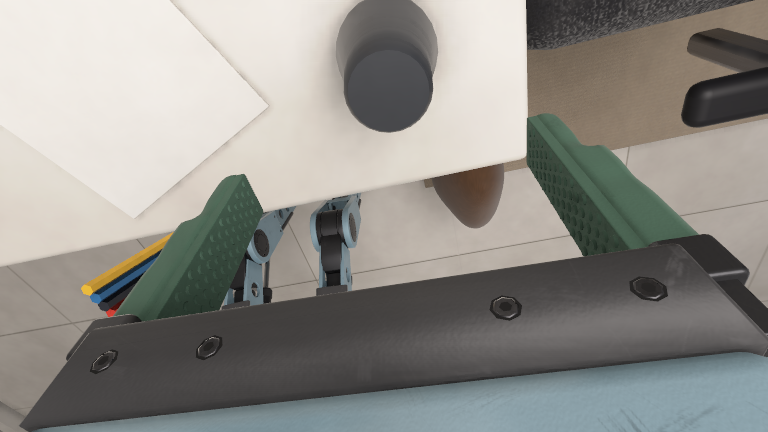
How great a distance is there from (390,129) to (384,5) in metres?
0.10

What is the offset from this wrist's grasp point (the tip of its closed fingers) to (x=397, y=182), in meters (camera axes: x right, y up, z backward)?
(0.014, 0.017, -0.252)

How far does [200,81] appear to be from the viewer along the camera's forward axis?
1.102 feet

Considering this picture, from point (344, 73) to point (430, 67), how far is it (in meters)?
0.06

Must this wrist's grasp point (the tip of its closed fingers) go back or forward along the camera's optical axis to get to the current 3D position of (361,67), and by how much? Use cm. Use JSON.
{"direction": "forward", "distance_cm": 7.0}

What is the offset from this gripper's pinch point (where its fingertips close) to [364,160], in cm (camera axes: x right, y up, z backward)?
(-2.0, 3.8, -23.5)

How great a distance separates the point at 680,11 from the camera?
1.784 ft

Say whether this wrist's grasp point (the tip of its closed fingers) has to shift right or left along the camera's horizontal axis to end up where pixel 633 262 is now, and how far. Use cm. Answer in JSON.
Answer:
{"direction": "right", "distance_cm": 4.0}

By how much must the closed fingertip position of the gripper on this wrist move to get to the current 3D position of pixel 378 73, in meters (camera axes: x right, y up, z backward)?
(-0.003, 0.065, -0.072)

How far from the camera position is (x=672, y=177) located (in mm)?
1303

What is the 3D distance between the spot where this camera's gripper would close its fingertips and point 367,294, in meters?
0.09

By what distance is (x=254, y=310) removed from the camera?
0.07m

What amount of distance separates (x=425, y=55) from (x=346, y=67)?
51mm

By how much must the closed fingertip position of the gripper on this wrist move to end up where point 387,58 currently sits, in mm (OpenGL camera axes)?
(2, 72, -67)

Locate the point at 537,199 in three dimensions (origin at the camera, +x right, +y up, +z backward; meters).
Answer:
(0.552, 0.059, -1.355)

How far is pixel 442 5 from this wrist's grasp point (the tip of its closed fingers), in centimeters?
22.0

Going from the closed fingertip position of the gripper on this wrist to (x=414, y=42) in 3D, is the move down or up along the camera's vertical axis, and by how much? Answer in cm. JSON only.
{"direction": "up", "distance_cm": 9.0}

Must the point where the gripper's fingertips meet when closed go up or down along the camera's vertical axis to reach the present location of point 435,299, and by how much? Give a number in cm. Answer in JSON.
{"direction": "down", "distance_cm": 3.3}

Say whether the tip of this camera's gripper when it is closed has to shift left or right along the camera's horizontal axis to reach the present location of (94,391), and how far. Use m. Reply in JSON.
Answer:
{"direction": "left", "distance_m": 0.049}

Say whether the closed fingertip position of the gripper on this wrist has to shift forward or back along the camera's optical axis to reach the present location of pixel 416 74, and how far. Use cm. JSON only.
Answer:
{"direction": "forward", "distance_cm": 7.3}
